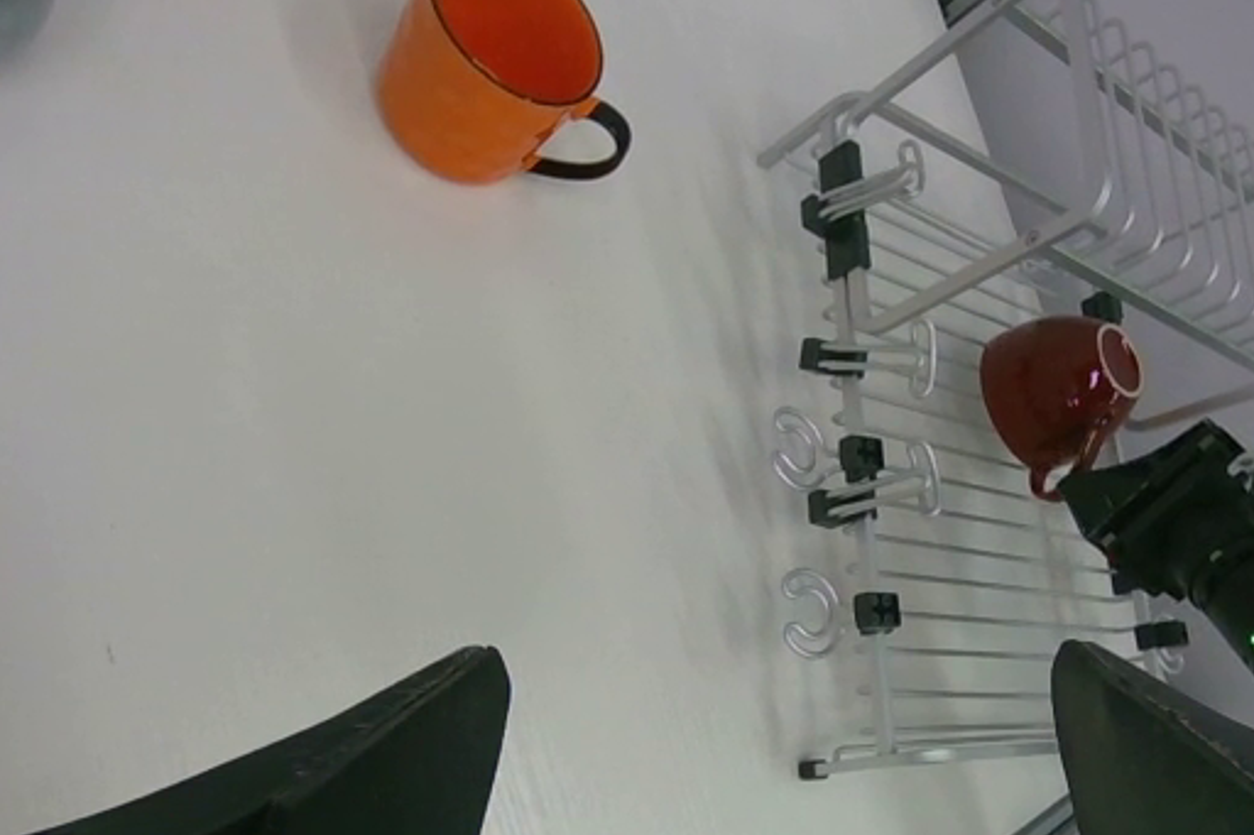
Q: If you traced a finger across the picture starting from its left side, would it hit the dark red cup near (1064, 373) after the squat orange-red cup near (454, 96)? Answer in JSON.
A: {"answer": "yes"}
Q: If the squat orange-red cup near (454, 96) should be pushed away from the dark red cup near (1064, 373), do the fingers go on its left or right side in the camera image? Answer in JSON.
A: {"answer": "right"}
